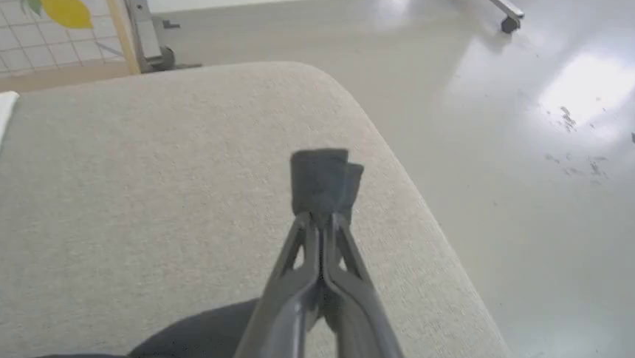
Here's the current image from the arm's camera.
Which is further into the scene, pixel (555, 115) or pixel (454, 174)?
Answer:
pixel (555, 115)
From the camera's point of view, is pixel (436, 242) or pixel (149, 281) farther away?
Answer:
pixel (436, 242)
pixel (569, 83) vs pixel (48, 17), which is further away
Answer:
pixel (569, 83)
